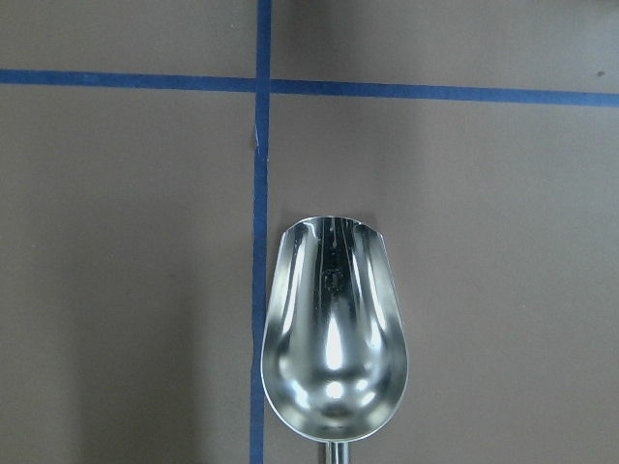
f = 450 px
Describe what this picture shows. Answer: A shiny metal scoop lies on a dull brownish-grey surface marked with crossing blue lines.
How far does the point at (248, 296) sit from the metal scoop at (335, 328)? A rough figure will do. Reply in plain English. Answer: Around 7 cm.
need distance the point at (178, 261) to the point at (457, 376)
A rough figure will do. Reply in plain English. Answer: Around 23 cm.
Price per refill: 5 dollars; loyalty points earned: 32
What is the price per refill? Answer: 5 dollars
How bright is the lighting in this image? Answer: Fairly dim
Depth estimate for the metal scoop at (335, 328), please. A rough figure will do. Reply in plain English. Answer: Approximately 31 cm.
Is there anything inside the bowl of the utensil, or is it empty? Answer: It is empty
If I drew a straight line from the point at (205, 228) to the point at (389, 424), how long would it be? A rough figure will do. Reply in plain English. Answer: Looks like 20 cm.
